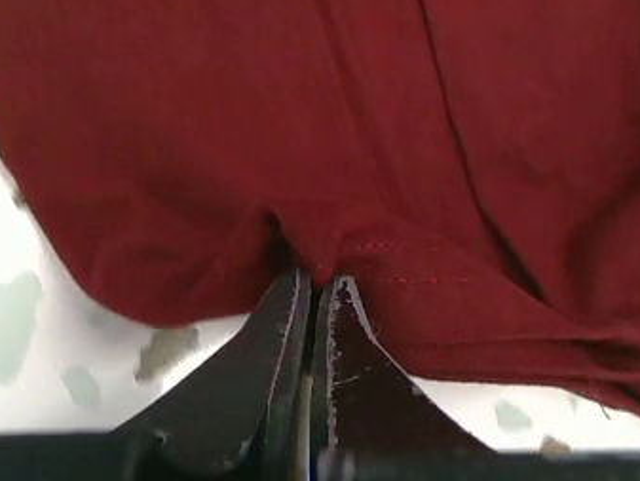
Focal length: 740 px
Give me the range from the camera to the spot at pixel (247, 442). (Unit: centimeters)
7.2 cm
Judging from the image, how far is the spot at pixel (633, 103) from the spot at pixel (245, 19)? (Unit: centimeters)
15.0 cm
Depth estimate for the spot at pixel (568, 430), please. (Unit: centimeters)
25.3 cm
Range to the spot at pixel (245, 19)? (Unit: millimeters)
208 mm
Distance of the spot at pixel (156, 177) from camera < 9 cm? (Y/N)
N
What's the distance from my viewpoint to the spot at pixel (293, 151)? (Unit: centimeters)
21.2 cm
